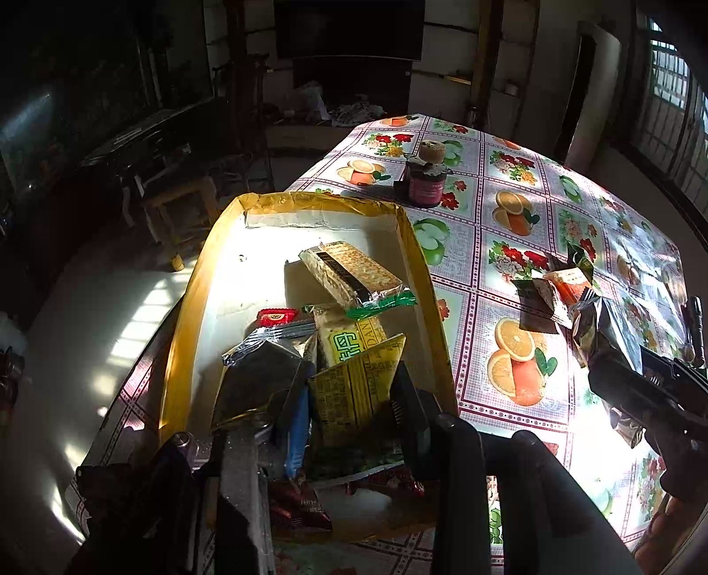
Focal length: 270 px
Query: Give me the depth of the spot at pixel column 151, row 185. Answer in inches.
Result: The camera is 42.6 in from the spot at pixel column 151, row 185.
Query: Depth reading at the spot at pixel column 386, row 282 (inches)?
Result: Somewhere near 8.2 in.
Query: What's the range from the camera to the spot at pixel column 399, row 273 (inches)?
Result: 10.5 in or so.
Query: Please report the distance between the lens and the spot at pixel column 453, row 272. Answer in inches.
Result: Depth: 11.0 in.
